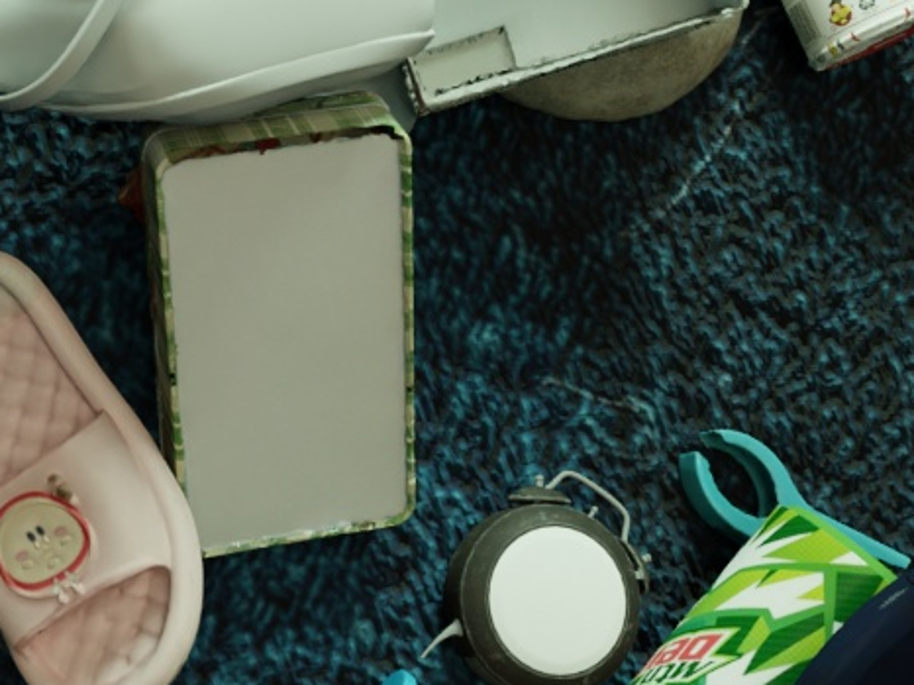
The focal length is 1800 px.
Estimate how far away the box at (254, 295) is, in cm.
80.3
